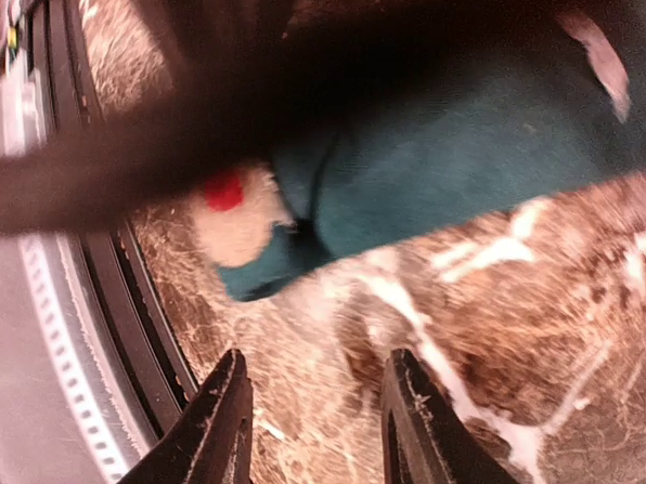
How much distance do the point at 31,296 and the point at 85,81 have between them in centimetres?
15.0

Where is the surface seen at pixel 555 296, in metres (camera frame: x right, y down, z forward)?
(0.071, 0.017, 0.098)

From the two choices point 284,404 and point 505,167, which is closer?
point 505,167

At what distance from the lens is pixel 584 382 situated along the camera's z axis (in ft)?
0.306

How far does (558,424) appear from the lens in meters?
0.096

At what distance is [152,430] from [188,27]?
0.184m

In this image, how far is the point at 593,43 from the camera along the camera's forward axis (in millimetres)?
88

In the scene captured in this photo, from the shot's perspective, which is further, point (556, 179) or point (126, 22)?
point (126, 22)

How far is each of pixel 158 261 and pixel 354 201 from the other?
0.315ft

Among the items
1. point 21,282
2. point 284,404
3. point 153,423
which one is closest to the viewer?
point 284,404

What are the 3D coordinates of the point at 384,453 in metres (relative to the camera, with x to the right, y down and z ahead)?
(0.022, 0.075, 0.117)

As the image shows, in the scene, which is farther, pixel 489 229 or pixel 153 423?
pixel 153 423

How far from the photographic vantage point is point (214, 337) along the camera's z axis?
5.68 inches

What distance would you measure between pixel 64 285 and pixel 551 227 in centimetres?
24.0

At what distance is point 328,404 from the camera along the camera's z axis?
12.6 cm

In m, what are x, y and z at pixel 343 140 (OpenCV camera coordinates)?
(0.006, -0.032, 0.114)

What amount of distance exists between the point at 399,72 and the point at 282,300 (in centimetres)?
8.9

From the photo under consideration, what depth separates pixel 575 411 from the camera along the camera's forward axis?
0.308ft

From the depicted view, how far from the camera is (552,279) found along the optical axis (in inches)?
3.87

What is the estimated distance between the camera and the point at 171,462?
0.141 ft

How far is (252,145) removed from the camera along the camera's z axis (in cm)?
11.6

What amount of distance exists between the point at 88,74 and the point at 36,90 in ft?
0.251

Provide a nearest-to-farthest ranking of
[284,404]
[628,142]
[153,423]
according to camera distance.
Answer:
[628,142]
[284,404]
[153,423]
